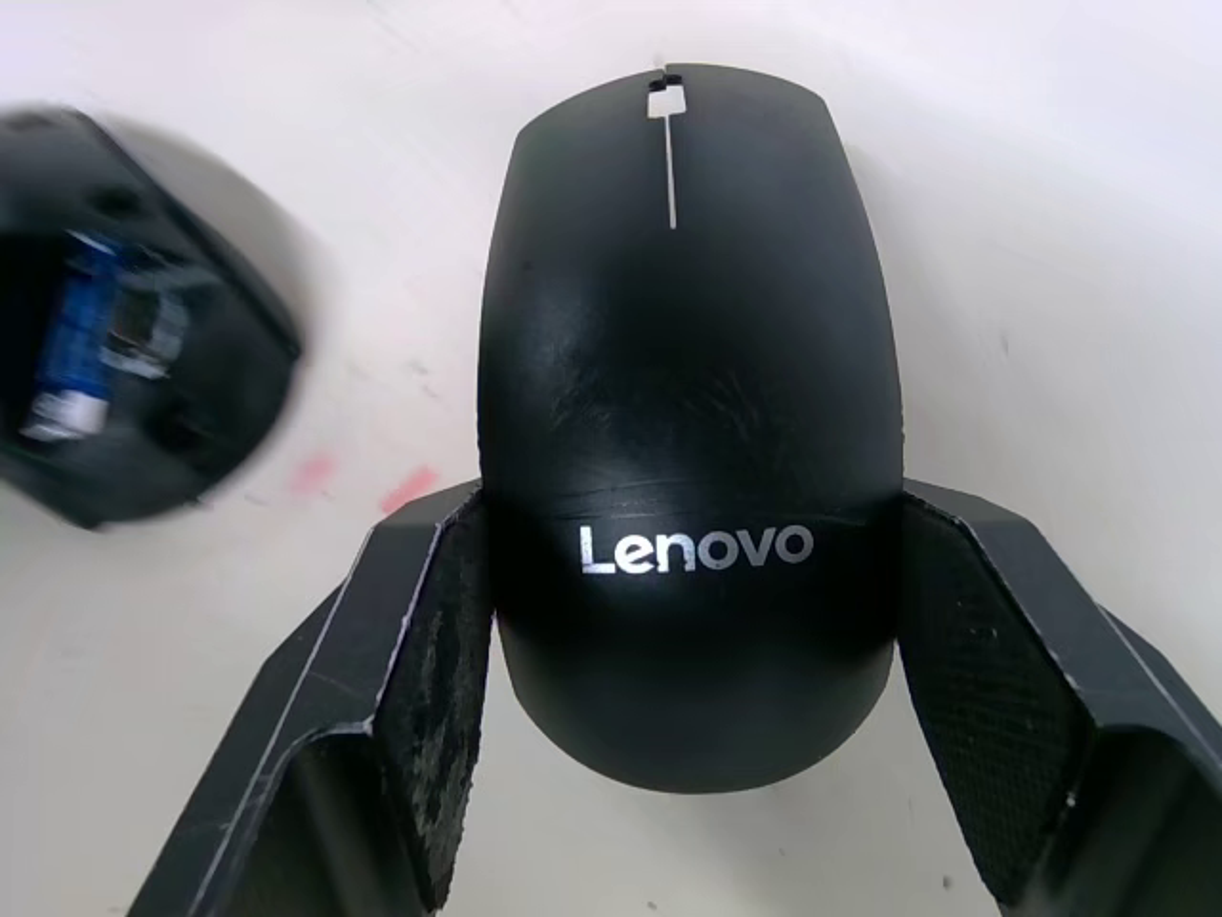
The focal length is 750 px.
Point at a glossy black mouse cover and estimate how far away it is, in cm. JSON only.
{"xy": [694, 430], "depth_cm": 8.3}
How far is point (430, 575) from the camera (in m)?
0.070
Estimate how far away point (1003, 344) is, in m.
0.146
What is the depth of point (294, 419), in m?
0.153
